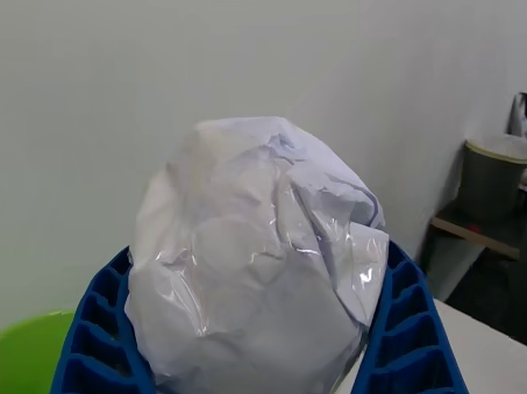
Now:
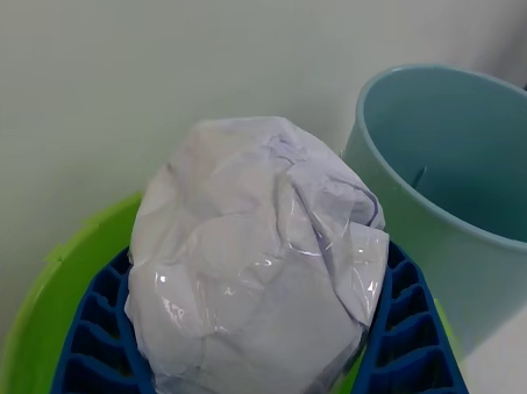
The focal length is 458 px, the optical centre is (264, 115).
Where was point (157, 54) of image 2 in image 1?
[57, 233]
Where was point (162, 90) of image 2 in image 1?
[60, 259]
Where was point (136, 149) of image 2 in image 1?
[37, 307]
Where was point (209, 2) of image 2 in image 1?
[96, 198]
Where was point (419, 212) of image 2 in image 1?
hidden
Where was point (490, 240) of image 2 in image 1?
hidden
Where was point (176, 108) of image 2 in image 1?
[70, 274]
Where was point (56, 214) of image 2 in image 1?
out of view
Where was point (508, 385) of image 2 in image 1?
out of view
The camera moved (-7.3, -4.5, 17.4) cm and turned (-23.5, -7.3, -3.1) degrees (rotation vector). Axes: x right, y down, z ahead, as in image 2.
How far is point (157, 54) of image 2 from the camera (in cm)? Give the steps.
Match in image 1: (57, 233)
Lens distortion: small
With the camera's turn undone = (57, 233) rotated by (23.5, 7.3, 3.1) degrees = (126, 32)
Disparity in x = 126 − 157 = -31 px
Pixels from centre = 126 − 264 = -138 px
Depth = (focal length × move right − pixels from centre × move ahead) ÷ disparity = (458 × (-7.3) − (-138) × 17.4) ÷ (-31) = (-3343.4 − (-2401.2)) ÷ (-31) = -942.2 ÷ (-31) = 30.4 cm
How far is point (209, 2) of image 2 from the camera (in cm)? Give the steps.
Match in image 1: (96, 198)
Lens distortion: small
With the camera's turn undone = (96, 198) rotated by (23.5, 7.3, 3.1) degrees = (159, 0)
Disparity in x = 159 − 209 = -50 px
Pixels from centre = 159 − 264 = -105 px
Depth = (focal length × move right − pixels from centre × move ahead) ÷ disparity = (458 × (-7.3) − (-105) × 17.4) ÷ (-50) = (-3343.4 − (-1827)) ÷ (-50) = -1516.4 ÷ (-50) = 30.3 cm
